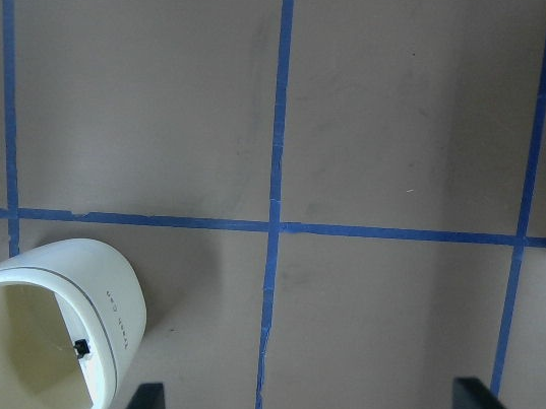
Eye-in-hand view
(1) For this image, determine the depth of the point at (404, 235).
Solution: About 44.5 cm
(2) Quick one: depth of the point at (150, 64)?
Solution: About 41.6 cm
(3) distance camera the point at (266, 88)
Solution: About 42.1 cm
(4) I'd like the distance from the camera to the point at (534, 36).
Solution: About 41.6 cm
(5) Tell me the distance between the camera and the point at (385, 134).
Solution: About 42.9 cm
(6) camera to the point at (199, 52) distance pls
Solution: About 41.5 cm
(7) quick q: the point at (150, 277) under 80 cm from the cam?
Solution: Yes
